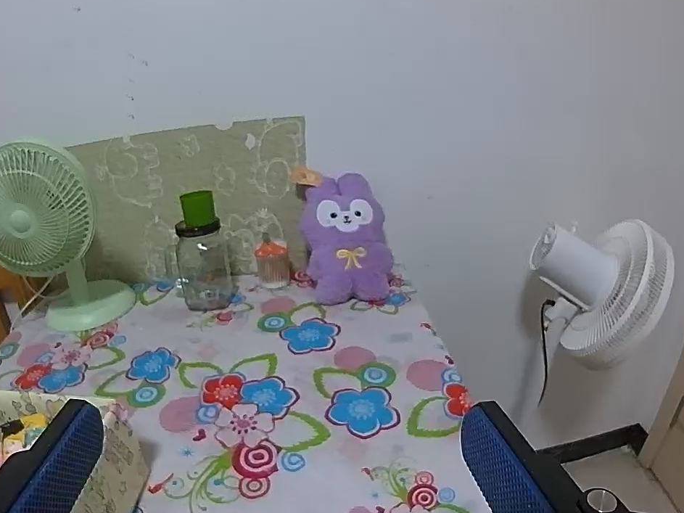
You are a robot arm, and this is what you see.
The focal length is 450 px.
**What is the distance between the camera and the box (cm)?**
28.9

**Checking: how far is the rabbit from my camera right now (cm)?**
68.7

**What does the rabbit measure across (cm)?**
12.8

